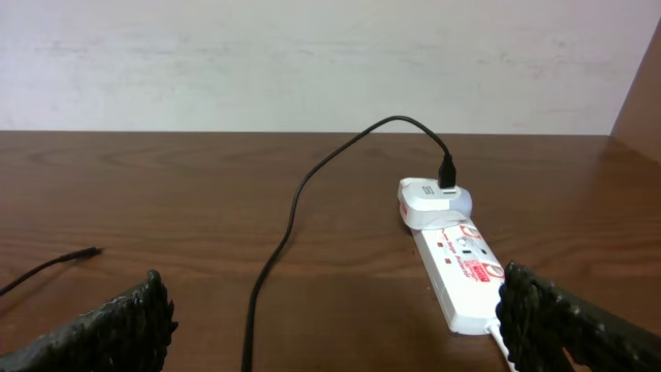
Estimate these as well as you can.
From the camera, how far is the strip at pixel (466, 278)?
28.8 cm

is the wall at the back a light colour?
yes, the wall at the back is whitish.

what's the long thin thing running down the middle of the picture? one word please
cable

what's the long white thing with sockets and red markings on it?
it's a power strip.

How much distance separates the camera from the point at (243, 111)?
59.3 cm

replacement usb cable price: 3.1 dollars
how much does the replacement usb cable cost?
3.1 dollars

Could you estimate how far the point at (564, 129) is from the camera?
62.5 cm

